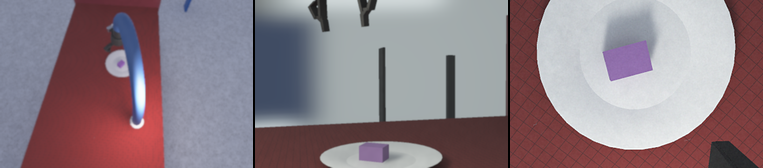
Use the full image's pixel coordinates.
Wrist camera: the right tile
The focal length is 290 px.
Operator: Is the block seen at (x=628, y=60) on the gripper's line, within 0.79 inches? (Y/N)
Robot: N
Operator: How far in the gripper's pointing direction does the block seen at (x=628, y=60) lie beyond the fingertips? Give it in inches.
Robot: 10.0 inches
